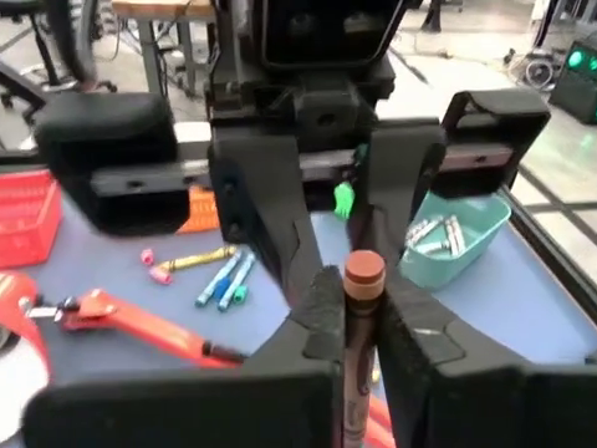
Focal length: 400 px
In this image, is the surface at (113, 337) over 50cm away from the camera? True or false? False.
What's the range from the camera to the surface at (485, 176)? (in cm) Close to 19.1cm.
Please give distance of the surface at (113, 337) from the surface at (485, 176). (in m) Somewhere around 0.345m.
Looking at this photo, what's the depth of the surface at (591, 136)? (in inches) Its depth is about 103.1in.
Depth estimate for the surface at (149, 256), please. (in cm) 45.1cm or so.
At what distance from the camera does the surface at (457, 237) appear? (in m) It's about 0.488m away.
